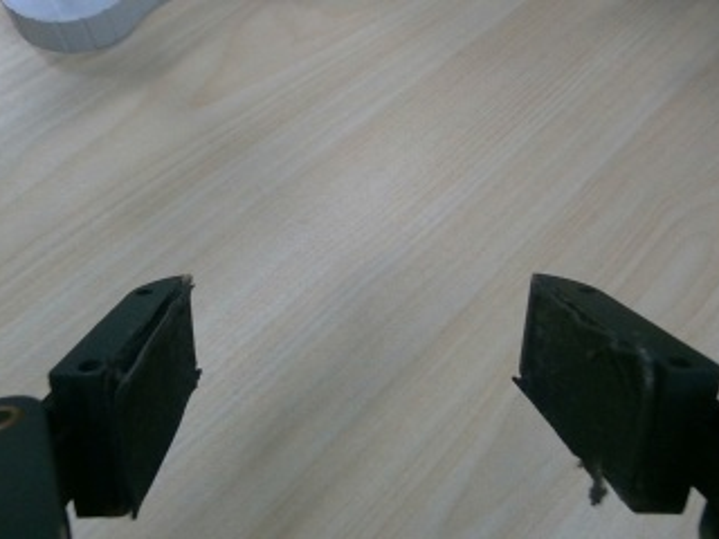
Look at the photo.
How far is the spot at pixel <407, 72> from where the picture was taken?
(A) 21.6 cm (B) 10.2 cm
(A) 21.6 cm
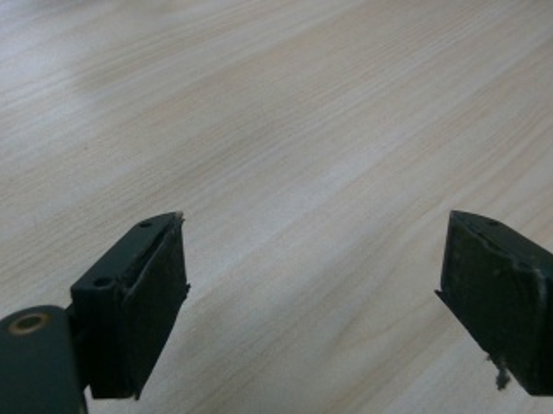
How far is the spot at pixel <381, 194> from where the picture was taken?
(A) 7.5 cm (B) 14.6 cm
(B) 14.6 cm
